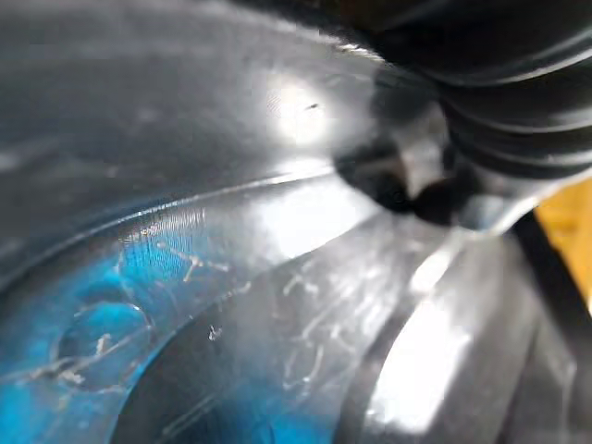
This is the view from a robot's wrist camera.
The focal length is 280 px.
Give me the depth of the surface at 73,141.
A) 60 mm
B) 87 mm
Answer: A)
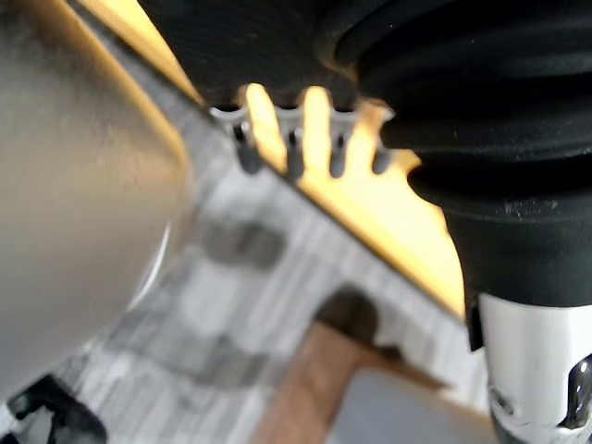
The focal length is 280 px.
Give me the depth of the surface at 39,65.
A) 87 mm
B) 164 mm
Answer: A)
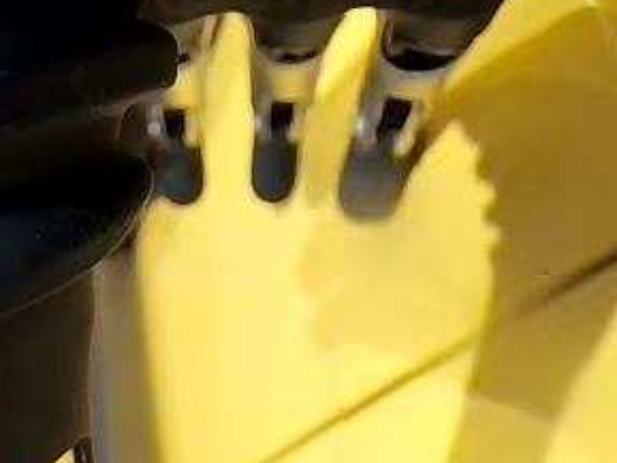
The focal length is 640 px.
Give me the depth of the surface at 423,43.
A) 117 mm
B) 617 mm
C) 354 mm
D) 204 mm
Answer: A)
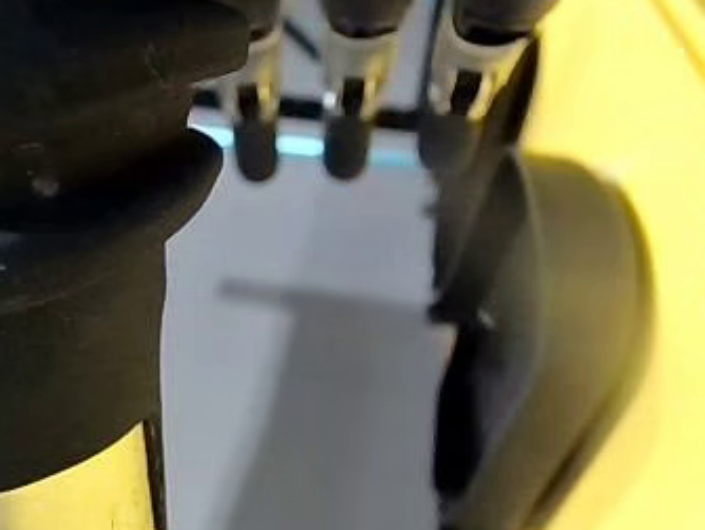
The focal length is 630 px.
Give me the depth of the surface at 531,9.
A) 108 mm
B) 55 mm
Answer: A)
